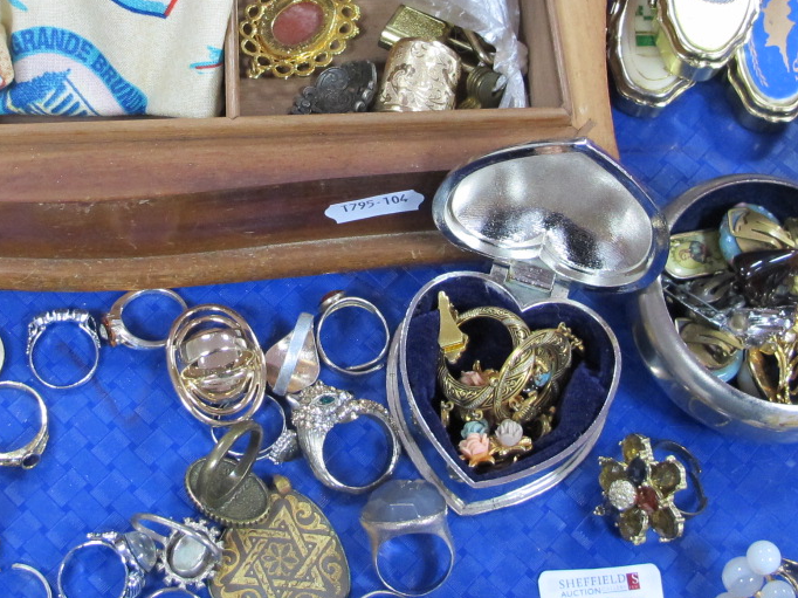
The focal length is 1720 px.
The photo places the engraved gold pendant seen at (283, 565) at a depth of 42.8 centimeters.
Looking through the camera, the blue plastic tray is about 44.9 centimeters away.
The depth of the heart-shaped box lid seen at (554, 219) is 42.4 centimeters.
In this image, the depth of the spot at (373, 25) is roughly 48.4 centimeters.
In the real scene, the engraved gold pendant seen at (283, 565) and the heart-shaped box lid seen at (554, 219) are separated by 10.9 centimeters, point to point.
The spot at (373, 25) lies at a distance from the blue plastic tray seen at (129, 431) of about 13.2 centimeters.
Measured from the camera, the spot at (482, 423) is 42.9 centimeters away.
